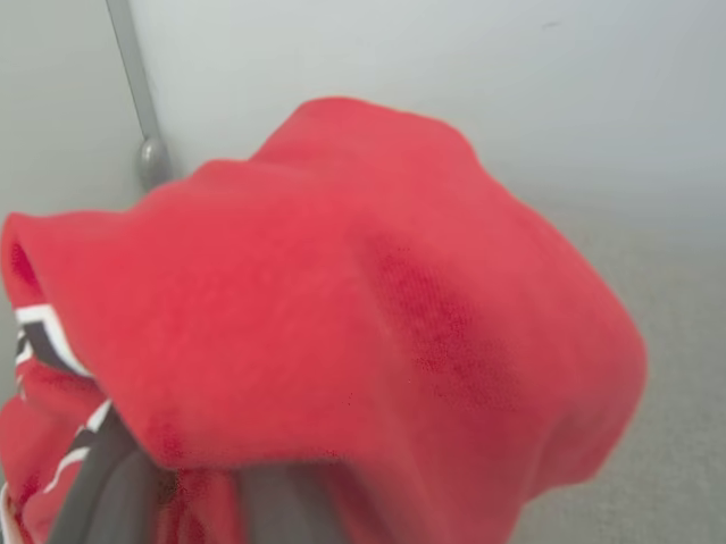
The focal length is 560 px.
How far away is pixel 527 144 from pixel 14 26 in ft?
1.322

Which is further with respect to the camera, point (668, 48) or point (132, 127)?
point (132, 127)

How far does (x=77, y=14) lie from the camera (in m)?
0.404

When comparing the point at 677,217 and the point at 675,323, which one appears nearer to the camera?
the point at 675,323

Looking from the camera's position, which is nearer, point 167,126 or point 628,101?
point 628,101

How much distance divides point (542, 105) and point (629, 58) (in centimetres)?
6.3

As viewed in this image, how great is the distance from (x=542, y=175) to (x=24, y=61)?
0.421 metres

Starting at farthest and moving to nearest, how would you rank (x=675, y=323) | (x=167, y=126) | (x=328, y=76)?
(x=167, y=126), (x=328, y=76), (x=675, y=323)

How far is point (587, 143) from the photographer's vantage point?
0.488 metres

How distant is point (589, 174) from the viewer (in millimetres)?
507

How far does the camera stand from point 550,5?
0.420 metres

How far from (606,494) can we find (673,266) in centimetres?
16.6

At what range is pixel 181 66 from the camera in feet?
1.751

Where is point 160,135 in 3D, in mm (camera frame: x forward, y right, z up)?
(575, -215, 148)

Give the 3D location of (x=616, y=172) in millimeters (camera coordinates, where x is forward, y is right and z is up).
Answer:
(498, 194, 78)

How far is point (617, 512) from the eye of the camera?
26.3 cm

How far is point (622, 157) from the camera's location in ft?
1.602

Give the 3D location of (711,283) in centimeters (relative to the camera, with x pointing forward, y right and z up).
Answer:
(37.0, 19.6, -0.7)

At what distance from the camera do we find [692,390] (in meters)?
0.311

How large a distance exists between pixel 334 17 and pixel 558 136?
7.92 inches

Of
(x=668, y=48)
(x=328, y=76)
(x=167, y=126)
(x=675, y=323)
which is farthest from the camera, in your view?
(x=167, y=126)

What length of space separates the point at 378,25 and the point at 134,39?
0.220m

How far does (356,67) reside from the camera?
1.605 ft
